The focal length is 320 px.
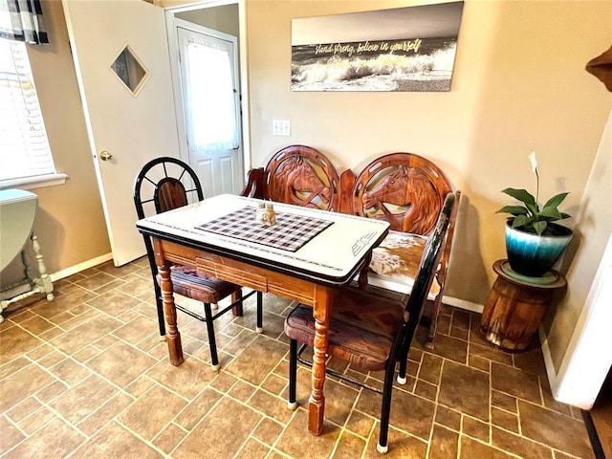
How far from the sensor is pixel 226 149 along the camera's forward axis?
3.85m

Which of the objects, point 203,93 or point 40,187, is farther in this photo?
point 203,93

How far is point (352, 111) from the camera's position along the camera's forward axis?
7.51 ft

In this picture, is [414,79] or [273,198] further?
[273,198]

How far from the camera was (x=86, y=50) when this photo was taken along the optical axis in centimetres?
226

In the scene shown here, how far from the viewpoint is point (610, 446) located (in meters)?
1.36

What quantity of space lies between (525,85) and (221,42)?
119 inches

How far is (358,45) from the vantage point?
6.96 ft

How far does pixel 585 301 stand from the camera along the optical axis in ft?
4.90

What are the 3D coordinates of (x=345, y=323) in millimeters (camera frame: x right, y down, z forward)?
(169, 401, 1344)

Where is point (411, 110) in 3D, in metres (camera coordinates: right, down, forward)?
(0.71, -0.80, 2.12)

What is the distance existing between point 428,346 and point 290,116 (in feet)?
6.32

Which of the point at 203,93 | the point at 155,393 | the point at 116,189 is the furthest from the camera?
the point at 203,93

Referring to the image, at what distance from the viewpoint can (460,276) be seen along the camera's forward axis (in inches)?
90.1

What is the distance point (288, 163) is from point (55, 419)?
2.05 meters

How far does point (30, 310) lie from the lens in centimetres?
219

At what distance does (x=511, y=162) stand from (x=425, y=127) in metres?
0.56

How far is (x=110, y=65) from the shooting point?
7.93ft

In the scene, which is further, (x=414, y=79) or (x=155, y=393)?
(x=414, y=79)

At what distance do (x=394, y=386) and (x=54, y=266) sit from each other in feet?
8.86

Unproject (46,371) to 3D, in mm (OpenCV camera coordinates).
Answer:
(-1380, 755, 1680)

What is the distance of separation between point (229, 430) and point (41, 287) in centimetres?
190

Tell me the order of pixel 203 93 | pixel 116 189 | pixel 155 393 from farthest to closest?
1. pixel 203 93
2. pixel 116 189
3. pixel 155 393
